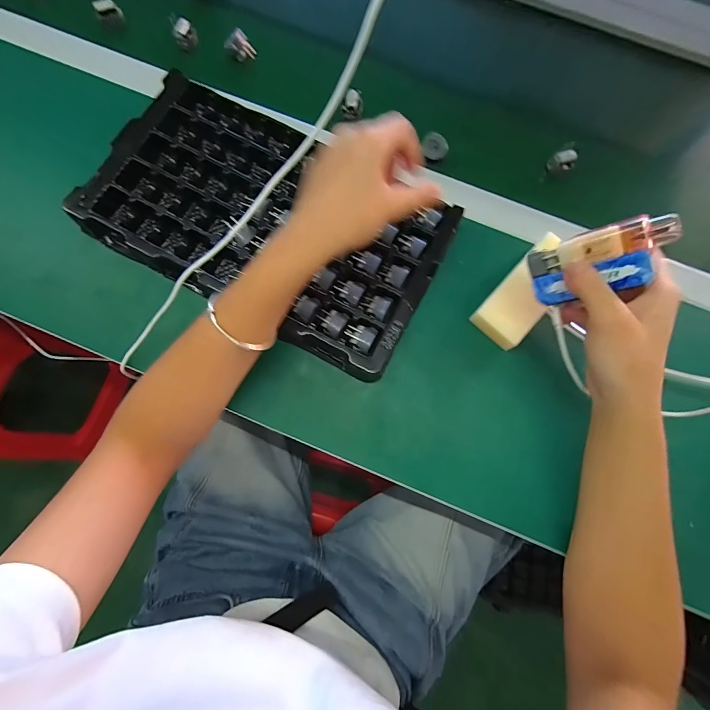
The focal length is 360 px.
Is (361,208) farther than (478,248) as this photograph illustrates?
No

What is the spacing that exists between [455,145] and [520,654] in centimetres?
100.8

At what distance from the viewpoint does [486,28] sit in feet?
1.967

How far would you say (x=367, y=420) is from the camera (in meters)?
0.370

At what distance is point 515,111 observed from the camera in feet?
2.160

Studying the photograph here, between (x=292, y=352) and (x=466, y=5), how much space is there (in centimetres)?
65.7

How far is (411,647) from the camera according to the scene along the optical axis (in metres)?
0.433

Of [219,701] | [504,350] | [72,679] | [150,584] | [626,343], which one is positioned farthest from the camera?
[150,584]

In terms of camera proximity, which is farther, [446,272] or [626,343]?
[446,272]

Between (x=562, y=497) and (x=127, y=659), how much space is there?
1.167 feet

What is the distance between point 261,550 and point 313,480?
60.6 cm

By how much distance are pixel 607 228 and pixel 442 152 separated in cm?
22.2

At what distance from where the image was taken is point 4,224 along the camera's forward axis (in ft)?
1.597

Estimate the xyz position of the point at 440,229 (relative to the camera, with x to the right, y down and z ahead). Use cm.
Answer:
(8.9, -13.0, 37.4)

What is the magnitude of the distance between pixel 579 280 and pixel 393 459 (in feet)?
0.749

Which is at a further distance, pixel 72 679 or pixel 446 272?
pixel 446 272

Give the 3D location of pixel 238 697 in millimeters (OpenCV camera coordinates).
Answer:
(-74, 219, 230)

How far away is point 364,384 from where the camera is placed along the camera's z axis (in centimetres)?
37.0

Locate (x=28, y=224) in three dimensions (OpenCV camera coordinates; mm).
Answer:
(-463, -184, 508)

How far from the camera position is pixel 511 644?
0.724 metres

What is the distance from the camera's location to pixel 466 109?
26.34 inches

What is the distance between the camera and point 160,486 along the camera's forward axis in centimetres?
31.4

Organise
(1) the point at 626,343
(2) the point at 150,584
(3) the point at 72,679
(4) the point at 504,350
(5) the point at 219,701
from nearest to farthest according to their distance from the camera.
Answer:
(3) the point at 72,679, (5) the point at 219,701, (1) the point at 626,343, (4) the point at 504,350, (2) the point at 150,584
